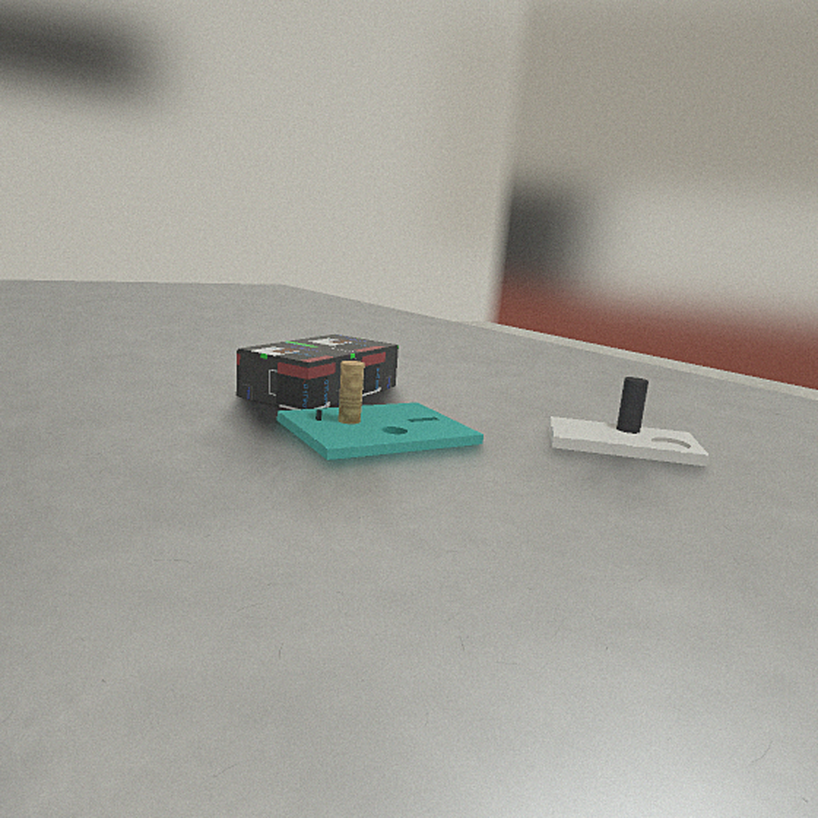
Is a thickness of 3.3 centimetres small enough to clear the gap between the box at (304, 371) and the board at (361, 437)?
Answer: No.
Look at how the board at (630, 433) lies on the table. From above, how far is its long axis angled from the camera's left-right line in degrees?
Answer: Roughly 9°.
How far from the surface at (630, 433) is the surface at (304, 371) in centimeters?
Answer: Roughly 29.5 centimetres.
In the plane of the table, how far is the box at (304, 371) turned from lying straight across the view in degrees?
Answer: Roughly 61°.
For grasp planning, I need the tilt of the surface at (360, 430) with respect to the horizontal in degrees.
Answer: Roughly 2°.
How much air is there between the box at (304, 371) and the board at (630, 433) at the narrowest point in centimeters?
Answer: Roughly 18.7 centimetres.
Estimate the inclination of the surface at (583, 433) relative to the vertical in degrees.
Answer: Roughly 89°.
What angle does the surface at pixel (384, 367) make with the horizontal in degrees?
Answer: Roughly 90°.
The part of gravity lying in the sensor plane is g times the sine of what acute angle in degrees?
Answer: Roughly 76°.
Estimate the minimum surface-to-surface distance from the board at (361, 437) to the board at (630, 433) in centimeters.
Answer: Roughly 6.0 centimetres.
